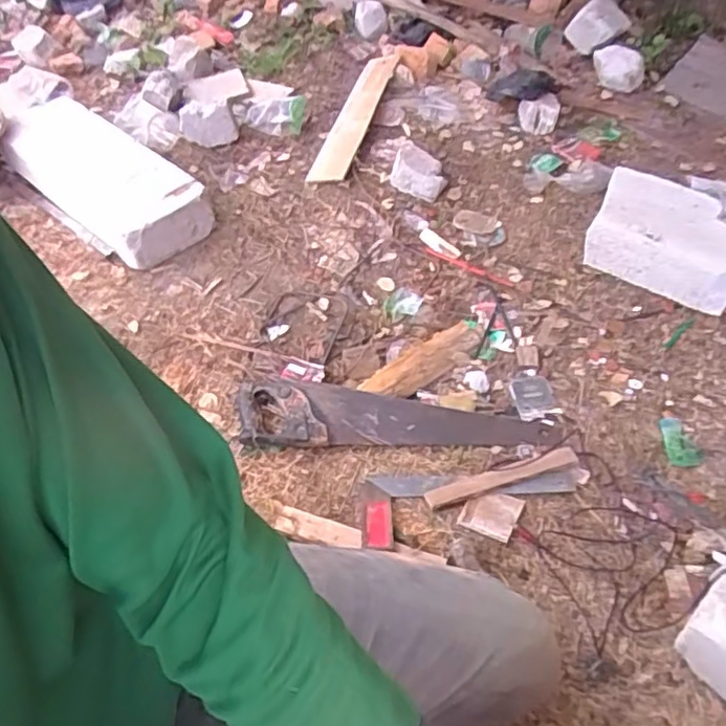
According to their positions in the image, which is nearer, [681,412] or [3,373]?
[3,373]

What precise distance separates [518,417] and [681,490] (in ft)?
0.81

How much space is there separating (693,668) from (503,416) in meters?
0.41

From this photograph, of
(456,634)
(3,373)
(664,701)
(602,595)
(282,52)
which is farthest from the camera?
(282,52)

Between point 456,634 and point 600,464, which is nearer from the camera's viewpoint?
point 456,634

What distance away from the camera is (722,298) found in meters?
1.08

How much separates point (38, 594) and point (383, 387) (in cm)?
78.1

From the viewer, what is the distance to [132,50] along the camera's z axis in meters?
1.75

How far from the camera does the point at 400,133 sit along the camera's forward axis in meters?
1.54

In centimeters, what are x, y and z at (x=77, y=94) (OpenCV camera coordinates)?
(-73.7, -69.2, 162.9)

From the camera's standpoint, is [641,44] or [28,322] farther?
[641,44]

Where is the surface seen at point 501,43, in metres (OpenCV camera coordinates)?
(0.367, -0.846, 1.665)

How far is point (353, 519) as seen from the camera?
2.939 feet

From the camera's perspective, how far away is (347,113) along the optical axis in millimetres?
1516

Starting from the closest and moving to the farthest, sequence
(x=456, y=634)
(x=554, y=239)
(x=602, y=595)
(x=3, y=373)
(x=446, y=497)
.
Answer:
(x=3, y=373)
(x=456, y=634)
(x=602, y=595)
(x=446, y=497)
(x=554, y=239)

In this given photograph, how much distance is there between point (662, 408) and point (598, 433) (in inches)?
4.57

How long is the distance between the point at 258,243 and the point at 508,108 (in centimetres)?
70.6

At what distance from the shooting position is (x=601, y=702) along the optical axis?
0.74m

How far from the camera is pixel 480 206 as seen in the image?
1.36 metres

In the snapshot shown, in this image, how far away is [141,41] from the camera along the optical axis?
177.7 centimetres

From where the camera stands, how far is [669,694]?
747 mm

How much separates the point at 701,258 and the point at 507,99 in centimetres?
66.5

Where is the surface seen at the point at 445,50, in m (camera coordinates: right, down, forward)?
(0.216, -0.813, 1.639)
